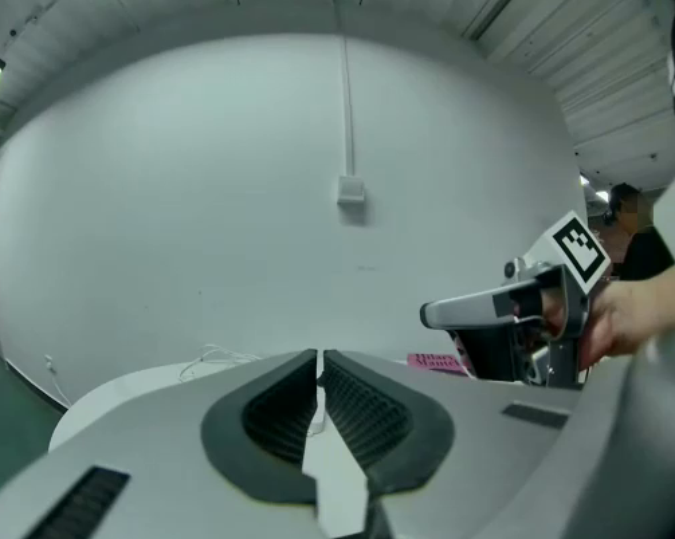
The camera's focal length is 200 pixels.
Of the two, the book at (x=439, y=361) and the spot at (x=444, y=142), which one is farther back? the spot at (x=444, y=142)
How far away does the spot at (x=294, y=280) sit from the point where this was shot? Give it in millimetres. 660 mm
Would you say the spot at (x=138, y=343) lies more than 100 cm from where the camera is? no
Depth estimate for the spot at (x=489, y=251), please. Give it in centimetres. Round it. 81 cm
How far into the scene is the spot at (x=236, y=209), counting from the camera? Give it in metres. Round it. 0.60 m
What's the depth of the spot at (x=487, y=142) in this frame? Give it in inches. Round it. 31 in
